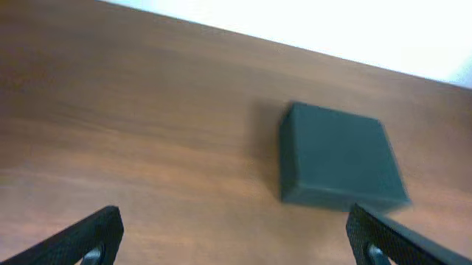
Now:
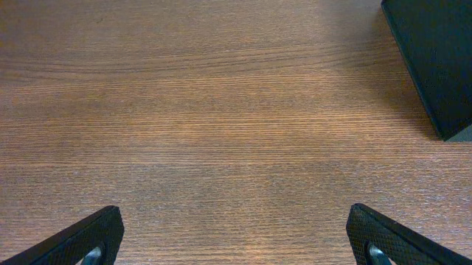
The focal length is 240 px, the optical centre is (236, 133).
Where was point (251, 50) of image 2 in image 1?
[207, 136]
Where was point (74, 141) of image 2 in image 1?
[99, 170]
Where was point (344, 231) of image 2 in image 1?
[229, 237]
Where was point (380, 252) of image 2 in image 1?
on the gripper
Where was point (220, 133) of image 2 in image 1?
[182, 181]
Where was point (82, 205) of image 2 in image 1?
[102, 207]
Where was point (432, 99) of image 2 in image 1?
[283, 183]
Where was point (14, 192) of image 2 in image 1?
[61, 194]
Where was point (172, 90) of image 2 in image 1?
[160, 151]
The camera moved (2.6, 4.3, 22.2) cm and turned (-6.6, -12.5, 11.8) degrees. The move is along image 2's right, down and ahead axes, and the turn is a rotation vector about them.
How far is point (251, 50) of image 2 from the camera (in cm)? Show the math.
Same point in image 1: (207, 136)
Lens distortion: small
Without the rotation = (207, 136) rotated by (6.6, 12.5, -11.8) degrees = (258, 109)
Disparity in y = 109 - 50 = 59 px
Pixels from centre = 109 - 133 = -24 px
Depth = (focal length * move down - pixels from centre * move ahead) / disparity = (240 * 4.3 - (-24) * 22.2) / 59 = (1032 - (-532.8)) / 59 = 1564.8 / 59 = 26.5 cm
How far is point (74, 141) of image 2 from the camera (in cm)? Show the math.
Same point in image 1: (99, 170)
Lens distortion: small
Without the rotation = (99, 170) rotated by (6.6, 12.5, -11.8) degrees = (169, 159)
Disparity in x = 169 - 74 = 95 px
Pixels from centre = 169 - 236 = -67 px
Depth = (focal length * move right - pixels from centre * move ahead) / disparity = (240 * 2.6 - (-67) * 22.2) / 95 = (624 - (-1487.4)) / 95 = 2111.4 / 95 = 22.2 cm
